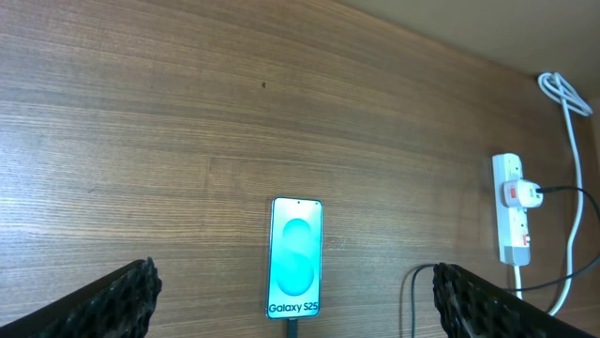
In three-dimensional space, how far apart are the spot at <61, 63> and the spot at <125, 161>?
12.1 centimeters.

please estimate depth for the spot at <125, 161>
32.6 centimeters.

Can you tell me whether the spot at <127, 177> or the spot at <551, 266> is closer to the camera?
The spot at <127, 177>.

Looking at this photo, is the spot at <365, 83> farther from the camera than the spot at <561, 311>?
Nope.

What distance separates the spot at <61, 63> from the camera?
31.6 centimeters.

